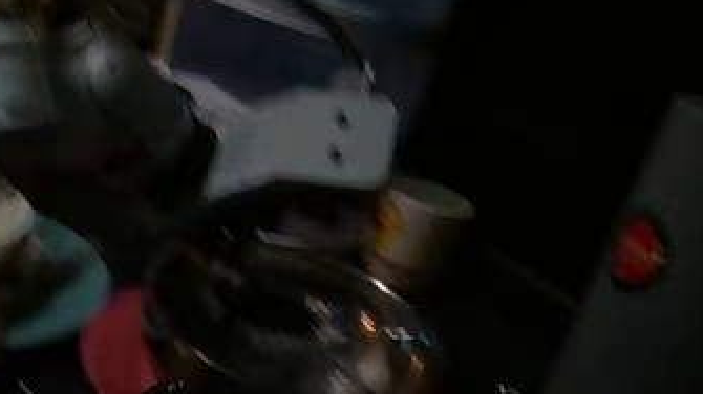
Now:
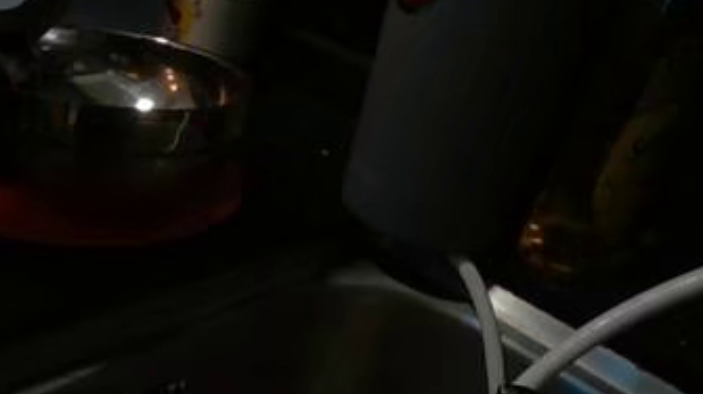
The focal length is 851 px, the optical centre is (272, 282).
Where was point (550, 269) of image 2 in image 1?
out of view
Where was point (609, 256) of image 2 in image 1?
out of view
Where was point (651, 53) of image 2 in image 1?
out of view
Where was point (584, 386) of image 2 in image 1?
out of view
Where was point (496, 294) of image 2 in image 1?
out of view
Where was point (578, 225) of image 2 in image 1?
out of view
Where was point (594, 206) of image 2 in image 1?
out of view
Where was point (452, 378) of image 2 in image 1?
out of view
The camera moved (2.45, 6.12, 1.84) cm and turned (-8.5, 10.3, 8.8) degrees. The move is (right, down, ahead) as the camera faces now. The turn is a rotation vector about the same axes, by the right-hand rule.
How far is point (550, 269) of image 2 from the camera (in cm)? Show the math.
Same point in image 1: out of view, so can't triangulate
Estimated depth ≈ 52.8 cm
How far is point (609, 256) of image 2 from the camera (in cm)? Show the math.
Same point in image 1: out of view, so can't triangulate
Estimated depth ≈ 52.4 cm
